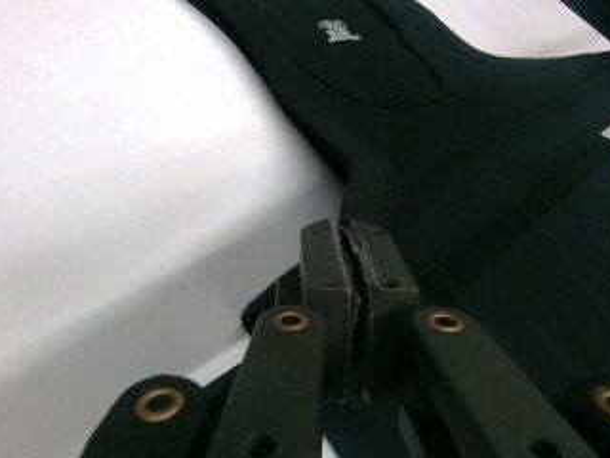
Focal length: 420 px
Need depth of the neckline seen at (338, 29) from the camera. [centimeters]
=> approx. 29.4 cm
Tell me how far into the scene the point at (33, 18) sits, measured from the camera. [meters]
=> approx. 0.206 m
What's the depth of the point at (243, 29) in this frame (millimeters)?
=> approx. 254 mm
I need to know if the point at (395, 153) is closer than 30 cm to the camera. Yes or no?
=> yes
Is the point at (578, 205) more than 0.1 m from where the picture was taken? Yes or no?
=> yes
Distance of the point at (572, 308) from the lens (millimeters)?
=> approx. 223 mm
